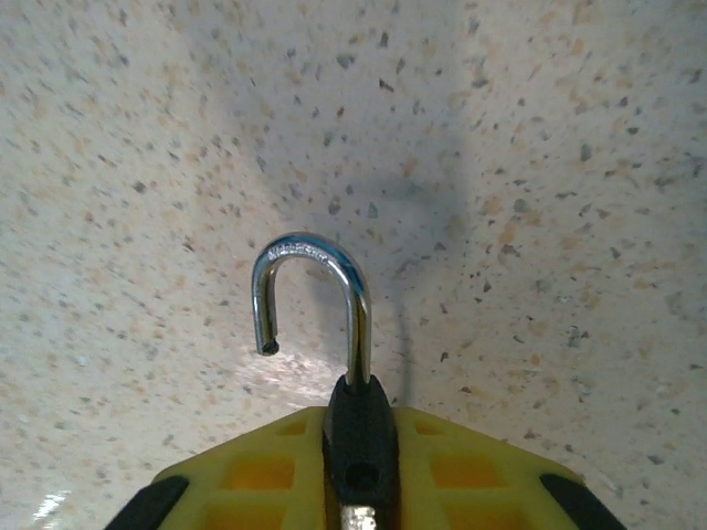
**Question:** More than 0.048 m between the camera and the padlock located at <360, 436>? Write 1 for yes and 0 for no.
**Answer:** 1

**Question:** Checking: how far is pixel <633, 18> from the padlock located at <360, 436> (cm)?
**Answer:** 9 cm

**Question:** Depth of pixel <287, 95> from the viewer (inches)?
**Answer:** 4 in

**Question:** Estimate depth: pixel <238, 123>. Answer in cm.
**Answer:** 11 cm

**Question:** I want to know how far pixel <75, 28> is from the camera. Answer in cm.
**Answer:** 13 cm

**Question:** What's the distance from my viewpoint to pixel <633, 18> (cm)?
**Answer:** 8 cm

